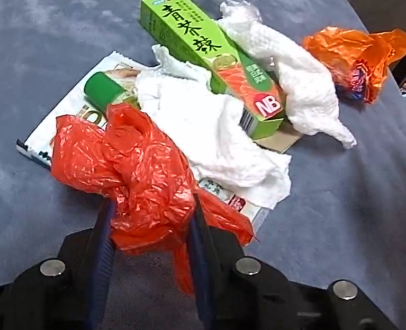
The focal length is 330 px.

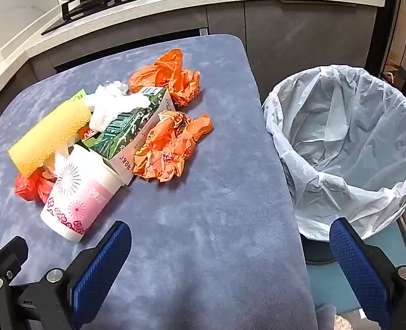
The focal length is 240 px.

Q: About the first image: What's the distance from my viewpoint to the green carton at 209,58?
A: I'd say 226 millimeters.
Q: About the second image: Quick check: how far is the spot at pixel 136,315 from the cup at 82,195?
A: I'd say 119 millimeters.
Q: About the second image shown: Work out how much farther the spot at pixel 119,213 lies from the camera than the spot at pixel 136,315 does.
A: Just about 69 millimeters.
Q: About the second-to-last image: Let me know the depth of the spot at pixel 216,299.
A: Close to 74 millimeters.
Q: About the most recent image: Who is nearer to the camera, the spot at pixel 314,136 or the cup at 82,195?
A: Closer: the cup at 82,195
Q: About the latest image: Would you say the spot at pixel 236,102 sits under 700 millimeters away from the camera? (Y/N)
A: Y
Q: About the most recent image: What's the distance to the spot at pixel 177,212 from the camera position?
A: Somewhere near 238 millimeters.
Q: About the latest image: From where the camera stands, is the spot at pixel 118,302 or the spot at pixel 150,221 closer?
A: The spot at pixel 118,302 is nearer the lens.
